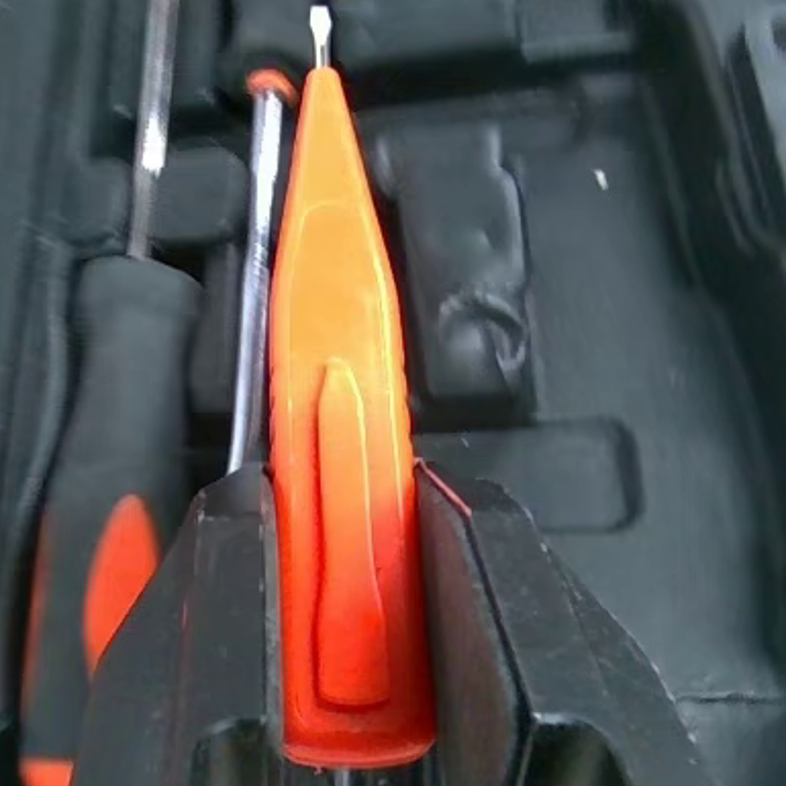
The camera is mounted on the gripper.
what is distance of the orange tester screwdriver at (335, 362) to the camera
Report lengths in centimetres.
9.8 centimetres.
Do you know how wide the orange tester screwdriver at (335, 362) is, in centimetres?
1.6 centimetres.
